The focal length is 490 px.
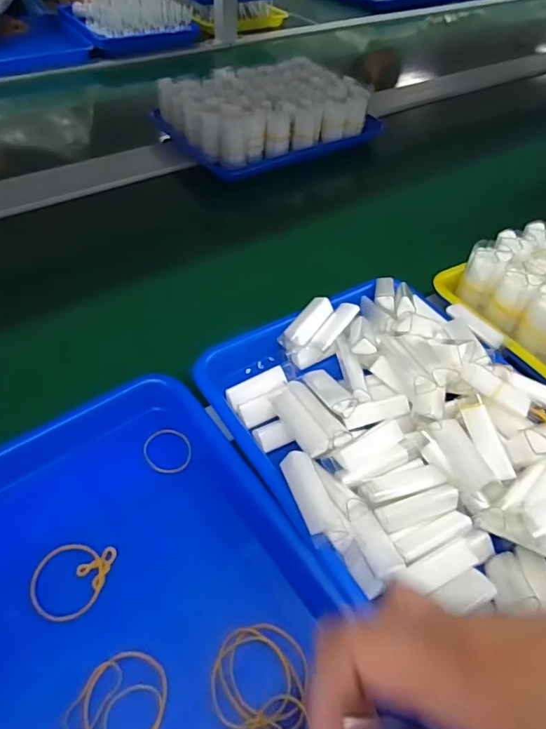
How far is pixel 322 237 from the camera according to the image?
2.764 ft

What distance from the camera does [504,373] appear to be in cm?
41.0

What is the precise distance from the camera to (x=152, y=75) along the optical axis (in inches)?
47.59

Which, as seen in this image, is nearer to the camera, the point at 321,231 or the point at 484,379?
the point at 484,379

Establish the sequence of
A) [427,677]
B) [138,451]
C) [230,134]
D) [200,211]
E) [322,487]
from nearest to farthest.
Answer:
[427,677]
[322,487]
[138,451]
[230,134]
[200,211]

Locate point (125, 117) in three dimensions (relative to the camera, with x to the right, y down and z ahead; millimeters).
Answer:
(-432, -723, 1355)

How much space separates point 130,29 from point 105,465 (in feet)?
3.339

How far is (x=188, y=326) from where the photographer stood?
31.77 inches

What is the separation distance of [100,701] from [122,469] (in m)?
0.144

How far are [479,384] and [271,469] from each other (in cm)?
16.9

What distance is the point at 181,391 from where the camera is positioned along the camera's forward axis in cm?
41.1

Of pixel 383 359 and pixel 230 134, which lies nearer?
pixel 383 359

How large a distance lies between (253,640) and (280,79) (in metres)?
0.768

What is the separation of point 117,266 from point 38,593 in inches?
20.20

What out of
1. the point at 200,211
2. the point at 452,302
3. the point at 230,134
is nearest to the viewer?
the point at 452,302

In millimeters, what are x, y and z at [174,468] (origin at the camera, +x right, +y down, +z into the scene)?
(-78, 80, 393)

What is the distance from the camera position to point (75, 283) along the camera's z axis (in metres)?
0.707

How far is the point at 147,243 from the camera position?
2.490 feet

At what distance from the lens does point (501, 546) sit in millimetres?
361

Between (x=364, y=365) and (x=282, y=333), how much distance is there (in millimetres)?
78

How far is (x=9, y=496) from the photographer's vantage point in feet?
1.218

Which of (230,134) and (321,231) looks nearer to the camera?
(230,134)

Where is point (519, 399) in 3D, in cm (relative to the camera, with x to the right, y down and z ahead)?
(19.1, 2.5, 39.6)
